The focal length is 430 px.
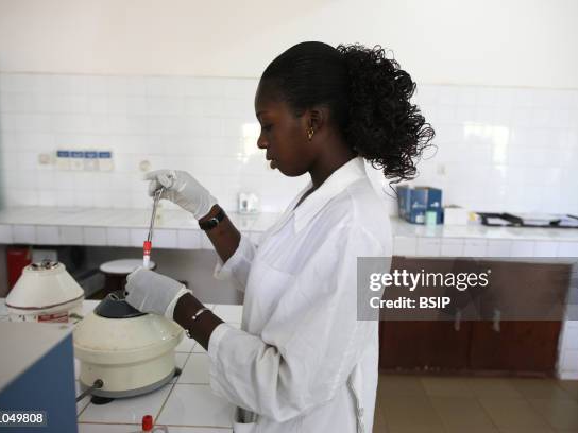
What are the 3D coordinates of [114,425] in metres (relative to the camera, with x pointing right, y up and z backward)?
(-0.35, -0.42, -0.88)

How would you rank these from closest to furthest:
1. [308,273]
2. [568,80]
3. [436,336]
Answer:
[308,273]
[436,336]
[568,80]

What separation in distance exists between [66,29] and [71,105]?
1.70 feet

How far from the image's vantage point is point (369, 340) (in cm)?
86

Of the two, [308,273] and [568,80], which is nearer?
[308,273]

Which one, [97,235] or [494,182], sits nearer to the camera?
[97,235]

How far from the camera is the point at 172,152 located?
3.06 metres

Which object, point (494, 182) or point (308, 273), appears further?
point (494, 182)

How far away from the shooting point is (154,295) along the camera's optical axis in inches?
36.4

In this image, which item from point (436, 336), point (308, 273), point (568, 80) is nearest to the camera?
point (308, 273)

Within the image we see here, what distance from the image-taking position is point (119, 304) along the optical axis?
96 cm

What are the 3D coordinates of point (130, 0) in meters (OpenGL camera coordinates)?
(-1.08, 1.47, -2.94)

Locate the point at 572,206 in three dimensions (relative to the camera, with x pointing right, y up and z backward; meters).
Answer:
(2.08, 0.07, -3.09)

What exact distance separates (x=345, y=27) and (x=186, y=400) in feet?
8.76

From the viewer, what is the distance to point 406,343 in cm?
255

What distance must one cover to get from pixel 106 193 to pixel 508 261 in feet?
8.86

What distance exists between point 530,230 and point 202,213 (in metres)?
2.28

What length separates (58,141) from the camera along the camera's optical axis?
3.08 m

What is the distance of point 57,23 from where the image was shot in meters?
2.99

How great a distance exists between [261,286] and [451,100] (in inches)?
103

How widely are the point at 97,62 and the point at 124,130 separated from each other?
50 cm

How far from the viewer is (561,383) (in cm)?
258

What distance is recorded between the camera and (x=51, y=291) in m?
1.10
